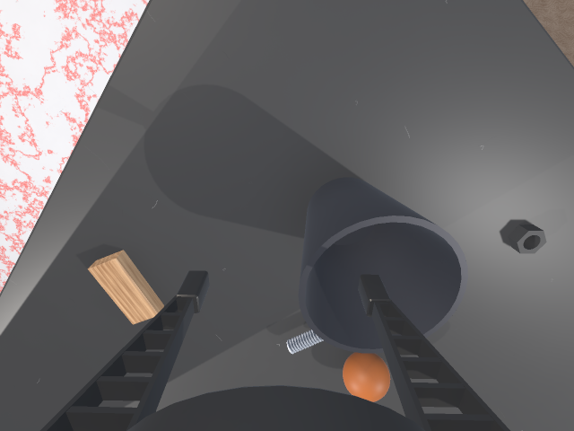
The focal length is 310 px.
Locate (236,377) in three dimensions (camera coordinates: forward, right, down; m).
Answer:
(0.290, -0.048, 0.153)

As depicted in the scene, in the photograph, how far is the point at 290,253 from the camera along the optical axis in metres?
0.235

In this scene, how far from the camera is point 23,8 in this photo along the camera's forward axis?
699 mm

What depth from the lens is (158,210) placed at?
0.712 ft

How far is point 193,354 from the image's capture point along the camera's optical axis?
0.276m

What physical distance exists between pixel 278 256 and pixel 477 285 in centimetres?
16.7

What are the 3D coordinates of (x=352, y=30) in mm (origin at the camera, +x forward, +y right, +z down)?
(175, 38, -105)

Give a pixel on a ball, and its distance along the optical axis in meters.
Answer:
(366, 376), 0.247 meters

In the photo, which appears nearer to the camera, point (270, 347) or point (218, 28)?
point (218, 28)

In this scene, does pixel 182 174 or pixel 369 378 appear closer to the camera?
pixel 182 174

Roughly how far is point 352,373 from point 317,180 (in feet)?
0.537

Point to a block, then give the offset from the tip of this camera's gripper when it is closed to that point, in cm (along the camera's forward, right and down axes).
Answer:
(126,286), offset (9.5, -11.7, 2.5)

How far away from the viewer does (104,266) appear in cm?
21.9

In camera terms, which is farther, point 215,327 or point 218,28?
point 215,327

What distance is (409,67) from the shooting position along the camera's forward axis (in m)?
0.184

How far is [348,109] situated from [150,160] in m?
0.133

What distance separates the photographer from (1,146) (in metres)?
0.825

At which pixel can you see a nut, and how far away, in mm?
(529, 242), 233 mm

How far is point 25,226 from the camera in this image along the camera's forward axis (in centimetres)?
92.4

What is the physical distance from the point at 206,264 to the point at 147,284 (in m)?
0.050
